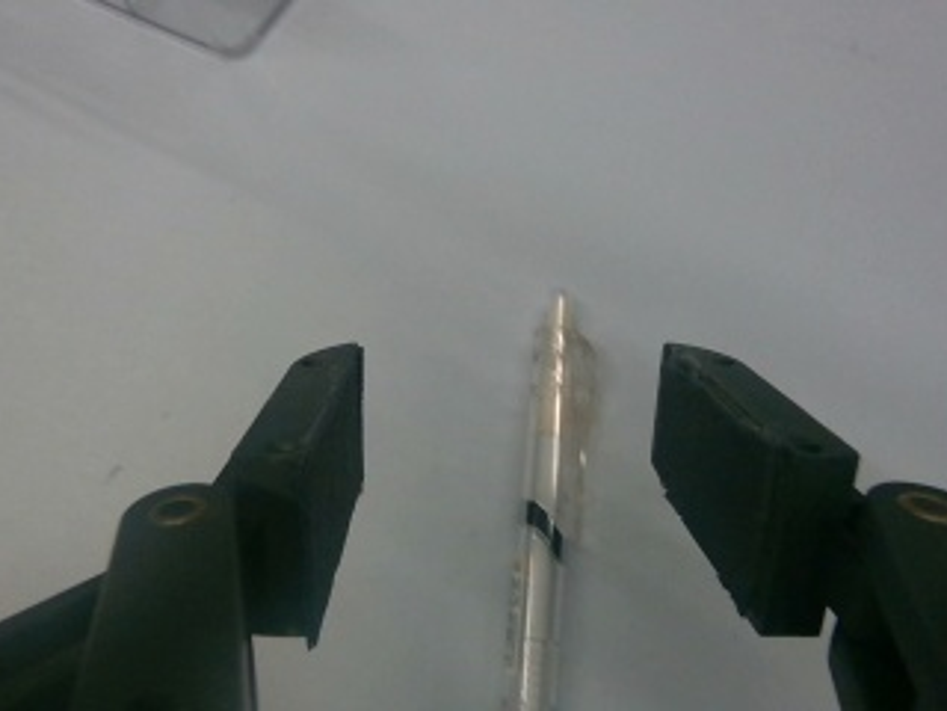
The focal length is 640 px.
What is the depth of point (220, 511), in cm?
6.7
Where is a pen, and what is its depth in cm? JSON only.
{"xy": [563, 351], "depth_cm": 16.6}
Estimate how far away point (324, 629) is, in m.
0.15
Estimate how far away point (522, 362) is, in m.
0.17
